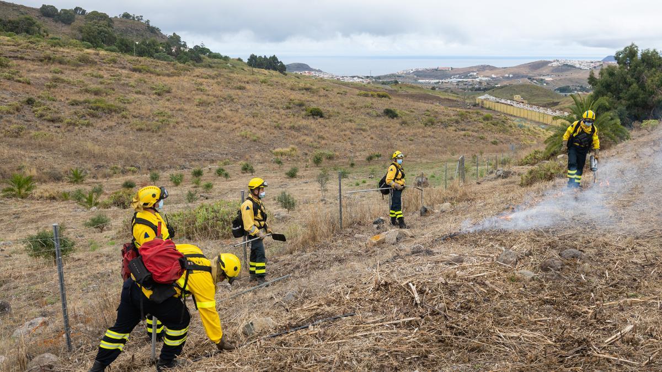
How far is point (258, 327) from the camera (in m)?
4.72
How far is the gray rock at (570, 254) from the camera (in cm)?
552.0
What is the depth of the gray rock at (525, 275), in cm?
517.6
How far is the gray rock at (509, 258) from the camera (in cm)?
555.1
